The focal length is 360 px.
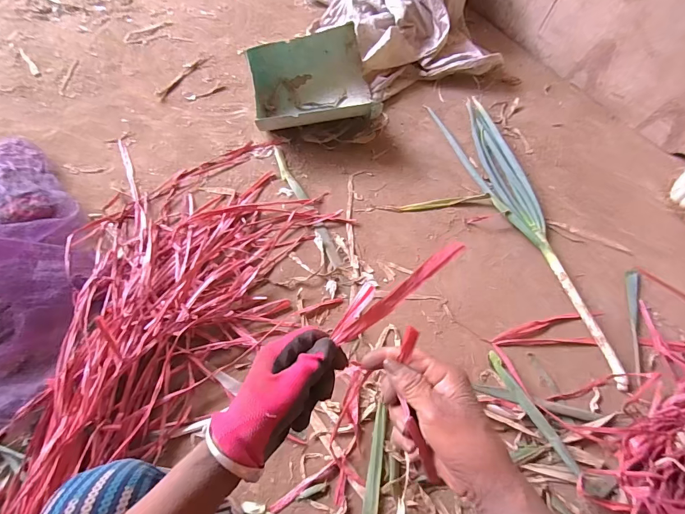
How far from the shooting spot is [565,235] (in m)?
0.948

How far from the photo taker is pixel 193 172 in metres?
1.013

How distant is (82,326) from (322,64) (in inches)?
37.57

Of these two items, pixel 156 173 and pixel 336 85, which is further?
pixel 336 85

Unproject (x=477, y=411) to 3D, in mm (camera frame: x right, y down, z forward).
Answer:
(103, 118, 278)

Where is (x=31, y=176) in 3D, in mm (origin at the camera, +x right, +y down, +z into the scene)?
(-800, -207, 938)

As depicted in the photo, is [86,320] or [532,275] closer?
[86,320]

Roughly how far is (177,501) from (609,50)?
60.09 inches

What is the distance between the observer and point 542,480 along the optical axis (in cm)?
67.8

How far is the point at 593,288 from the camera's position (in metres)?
0.882

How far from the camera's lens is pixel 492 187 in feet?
3.334

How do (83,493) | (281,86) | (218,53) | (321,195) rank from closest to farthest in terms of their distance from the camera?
(83,493)
(321,195)
(281,86)
(218,53)

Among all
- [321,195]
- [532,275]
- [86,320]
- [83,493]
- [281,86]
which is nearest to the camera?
[83,493]

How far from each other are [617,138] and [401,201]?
2.411 feet

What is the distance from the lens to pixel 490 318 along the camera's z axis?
826 millimetres

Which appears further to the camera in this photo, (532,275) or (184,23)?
(184,23)

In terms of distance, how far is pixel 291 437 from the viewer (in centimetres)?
69.8

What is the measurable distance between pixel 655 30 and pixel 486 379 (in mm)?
1096

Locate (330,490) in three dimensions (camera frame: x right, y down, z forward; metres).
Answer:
(-0.021, 0.426, 0.665)

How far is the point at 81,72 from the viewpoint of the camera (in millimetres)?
1201

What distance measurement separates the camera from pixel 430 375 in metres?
0.304

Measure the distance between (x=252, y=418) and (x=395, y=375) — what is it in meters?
0.122

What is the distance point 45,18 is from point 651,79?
2.039 metres
